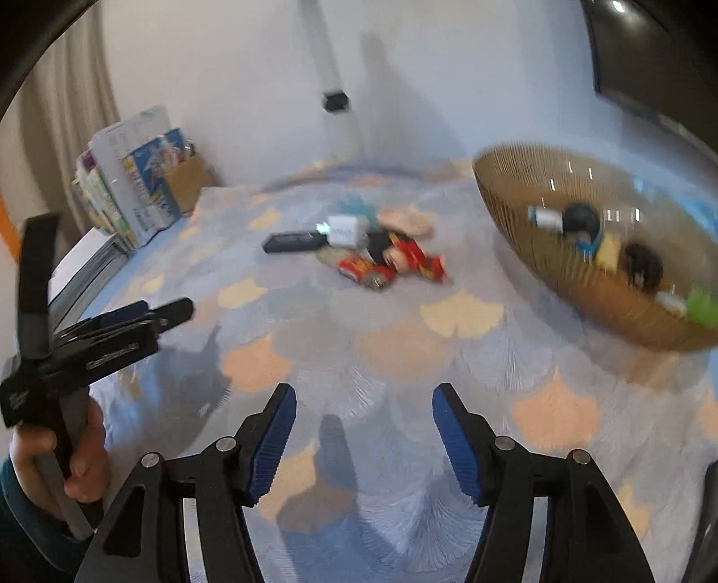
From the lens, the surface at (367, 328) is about 18.1 cm away.
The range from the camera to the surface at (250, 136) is 42.8 cm.
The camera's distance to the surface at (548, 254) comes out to 11.1 cm.
